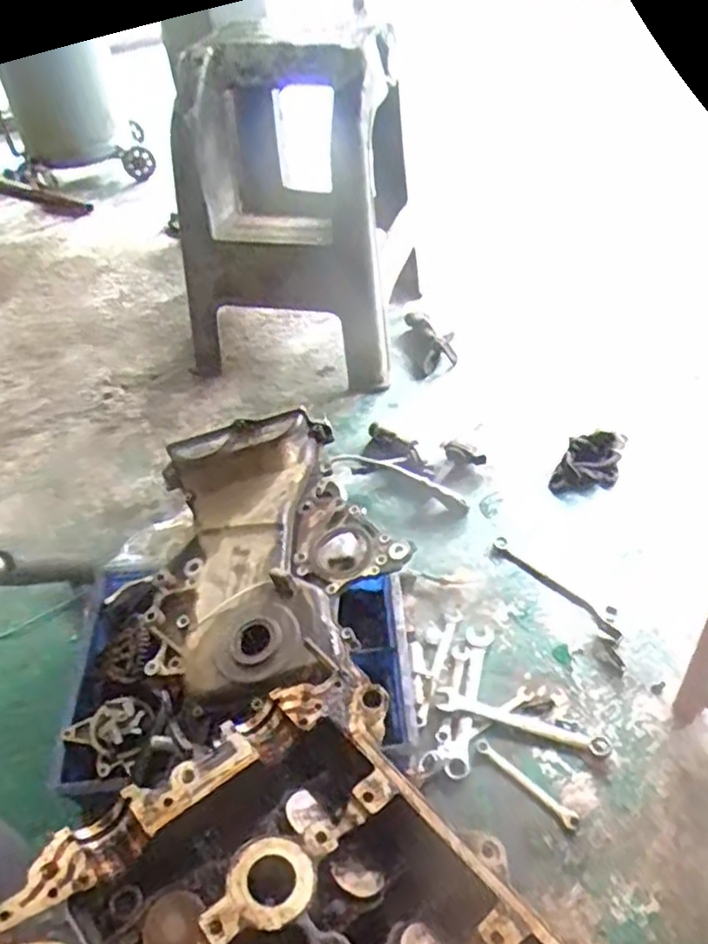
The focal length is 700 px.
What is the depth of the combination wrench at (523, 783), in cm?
87.6
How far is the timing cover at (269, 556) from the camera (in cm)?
89.8
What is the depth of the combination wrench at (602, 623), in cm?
107.7
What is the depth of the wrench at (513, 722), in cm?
92.3
